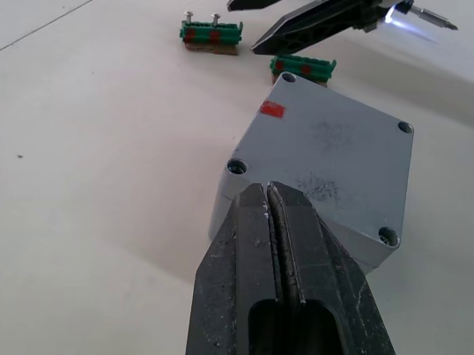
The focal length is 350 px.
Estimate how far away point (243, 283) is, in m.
0.06
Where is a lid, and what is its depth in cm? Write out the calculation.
Position in the image: (337, 145)
Opposite edges: (253, 120), (406, 189)
Size in pixels = √((406 − 253)² + (189 − 120)²) = 168 px
Physical size ≈ 6.8 cm
Distance from the camera = focal length × physical size / size in pixels = 350 × 6.8 / 168 = 14.2 cm
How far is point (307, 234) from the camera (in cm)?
6.9
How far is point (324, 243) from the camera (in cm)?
6.8
